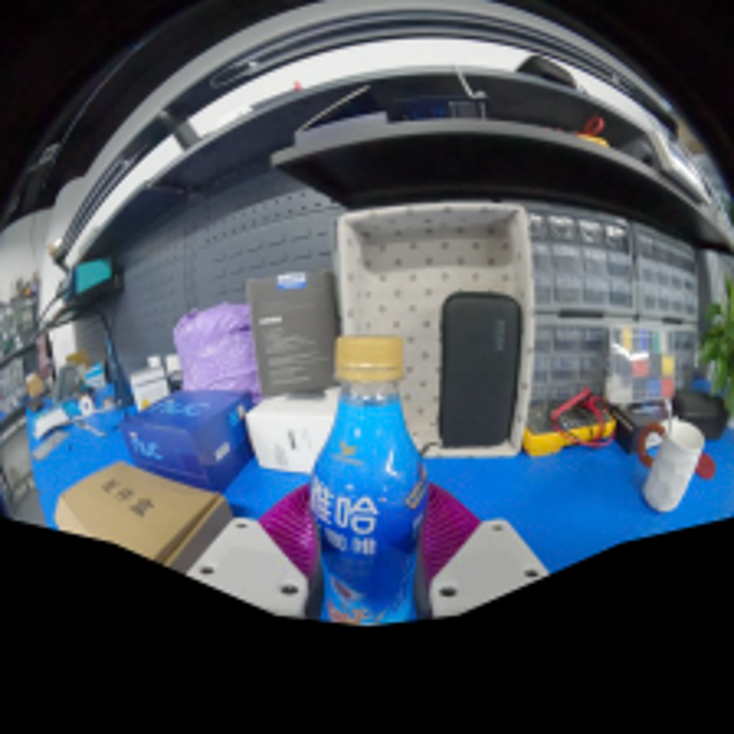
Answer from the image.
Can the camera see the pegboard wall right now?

Yes.

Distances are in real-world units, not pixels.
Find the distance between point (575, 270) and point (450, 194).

11.6 inches.

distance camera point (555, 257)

14.1 inches.

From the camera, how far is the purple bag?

18.7 inches.

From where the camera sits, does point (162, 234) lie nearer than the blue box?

No.

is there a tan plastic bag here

No.

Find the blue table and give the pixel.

(542, 499)

